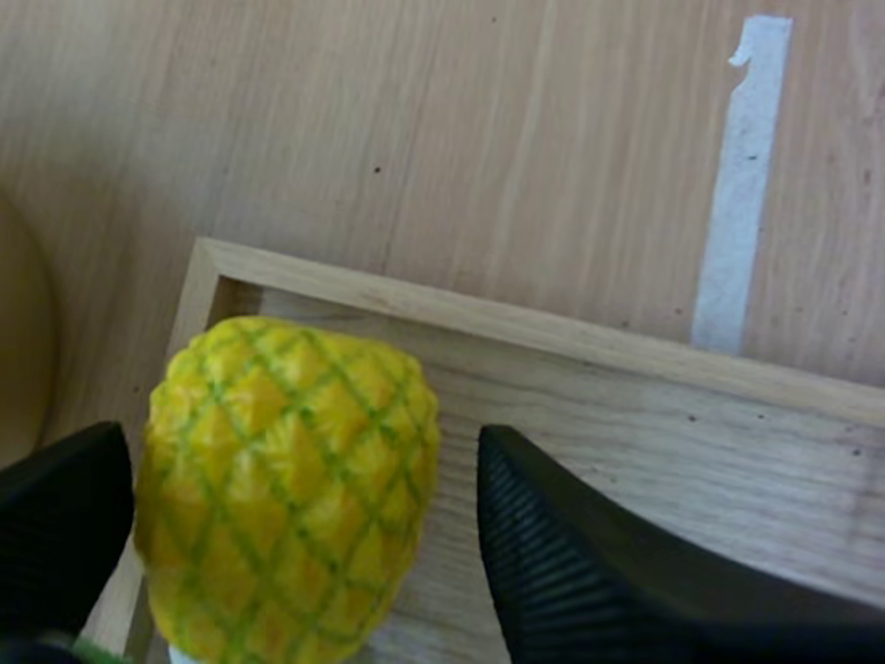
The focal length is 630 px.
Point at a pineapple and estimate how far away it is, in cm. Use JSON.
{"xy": [286, 473], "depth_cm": 10.1}
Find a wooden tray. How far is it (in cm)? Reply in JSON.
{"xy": [498, 323], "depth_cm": 14.2}
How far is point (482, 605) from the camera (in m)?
0.15
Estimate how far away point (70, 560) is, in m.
0.10
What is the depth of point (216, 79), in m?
0.18
